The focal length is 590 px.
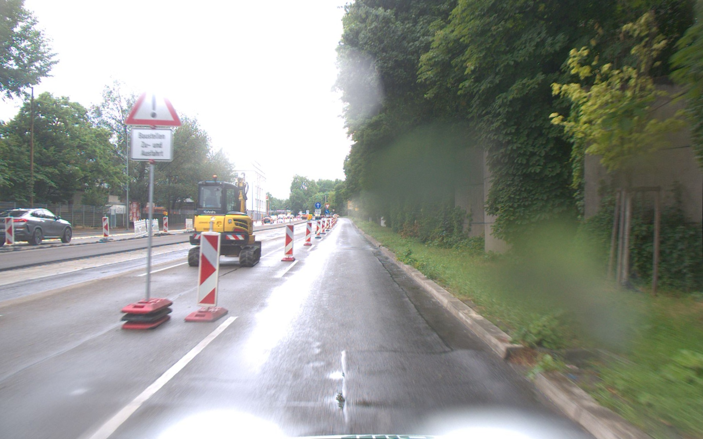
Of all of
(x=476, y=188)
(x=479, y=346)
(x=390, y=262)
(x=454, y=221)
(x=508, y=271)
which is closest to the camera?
(x=479, y=346)

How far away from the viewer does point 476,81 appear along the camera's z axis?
68.0 ft

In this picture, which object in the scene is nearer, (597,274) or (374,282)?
(597,274)

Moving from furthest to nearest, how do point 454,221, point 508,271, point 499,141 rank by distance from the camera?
point 454,221 > point 499,141 > point 508,271

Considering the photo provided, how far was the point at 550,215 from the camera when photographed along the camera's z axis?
16088mm

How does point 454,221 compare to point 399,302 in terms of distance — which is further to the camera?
point 454,221

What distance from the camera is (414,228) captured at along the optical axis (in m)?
35.9

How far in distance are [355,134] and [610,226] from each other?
44901mm

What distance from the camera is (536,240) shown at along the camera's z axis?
16786 mm

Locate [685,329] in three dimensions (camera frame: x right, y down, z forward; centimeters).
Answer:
(352, 116, 633)

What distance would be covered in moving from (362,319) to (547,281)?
4.45m

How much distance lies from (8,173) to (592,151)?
48.4 metres

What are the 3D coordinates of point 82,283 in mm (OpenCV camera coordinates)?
(-6105, 1431, 13137)

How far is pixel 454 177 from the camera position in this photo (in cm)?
2637

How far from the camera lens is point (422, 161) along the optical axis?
3846cm

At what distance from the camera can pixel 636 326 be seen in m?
6.99

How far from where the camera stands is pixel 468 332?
25.9 ft

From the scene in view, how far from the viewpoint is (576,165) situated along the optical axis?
13.9 meters

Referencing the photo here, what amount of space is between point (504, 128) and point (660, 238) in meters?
5.40

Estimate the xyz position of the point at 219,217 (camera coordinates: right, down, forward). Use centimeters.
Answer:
(-421, 4, 1811)

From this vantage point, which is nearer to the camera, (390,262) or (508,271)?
(508,271)

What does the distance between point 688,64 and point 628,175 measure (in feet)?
27.4

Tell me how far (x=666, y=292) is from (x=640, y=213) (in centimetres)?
268
